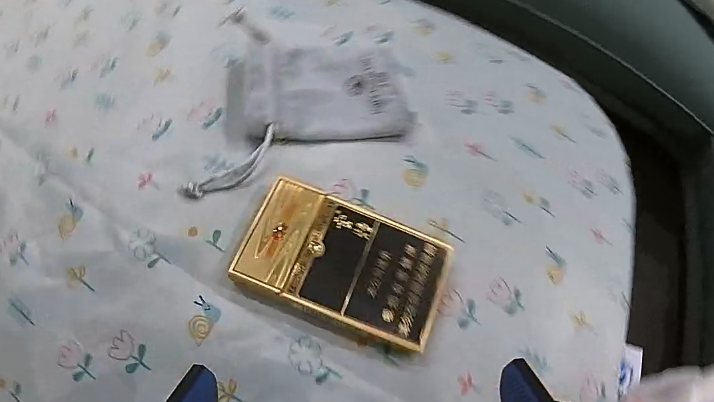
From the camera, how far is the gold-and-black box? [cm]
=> From the lens, the gold-and-black box is about 18.4 cm away.
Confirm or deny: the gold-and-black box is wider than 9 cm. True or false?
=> False.
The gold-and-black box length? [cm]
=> End to end, the gold-and-black box spans about 9.2 cm.
